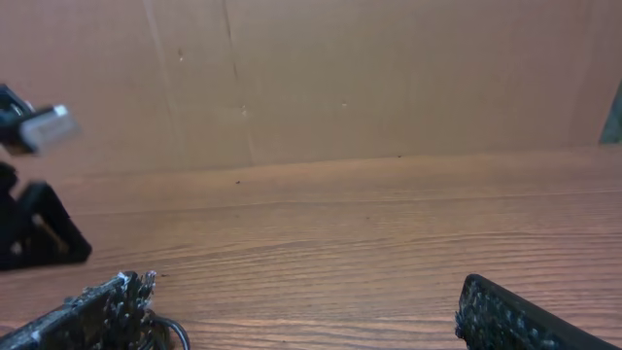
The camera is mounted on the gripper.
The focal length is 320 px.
From where the picture was taken, point x=491, y=178 is about 50.8 cm away.
The cardboard wall at x=390, y=79 appears at a camera distance of 56.7 cm.
Looking through the camera, point x=432, y=180 is about 52.1 cm away.
The distance between the lens and point x=468, y=125 is 59.1 cm.
